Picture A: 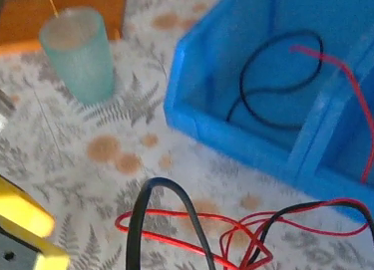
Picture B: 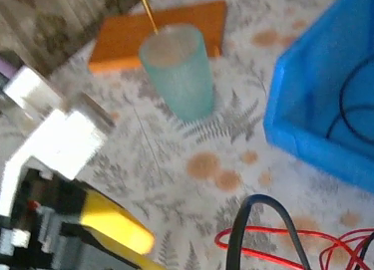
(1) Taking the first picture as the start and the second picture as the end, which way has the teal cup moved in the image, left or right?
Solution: Right
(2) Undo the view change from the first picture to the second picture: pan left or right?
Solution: Right
